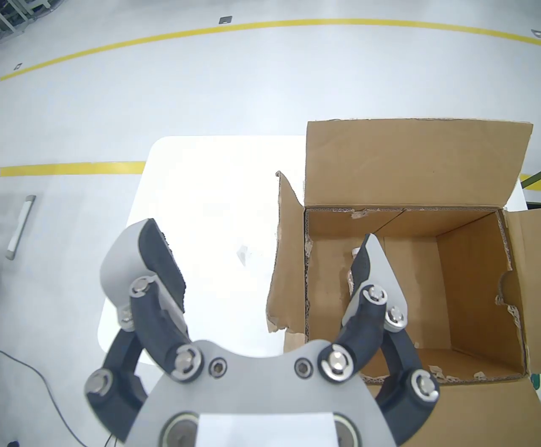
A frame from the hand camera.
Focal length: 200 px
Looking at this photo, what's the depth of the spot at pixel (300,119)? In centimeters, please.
Its depth is about 130.6 cm.
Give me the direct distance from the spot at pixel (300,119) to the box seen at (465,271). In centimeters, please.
About 124.5 cm apart.
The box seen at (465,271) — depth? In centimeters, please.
Around 34.2 cm.
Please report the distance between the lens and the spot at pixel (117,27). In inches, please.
The spot at pixel (117,27) sits about 76.4 in away.
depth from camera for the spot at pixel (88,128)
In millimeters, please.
Somewhere near 1507 mm.
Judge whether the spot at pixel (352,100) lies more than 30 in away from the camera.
Yep
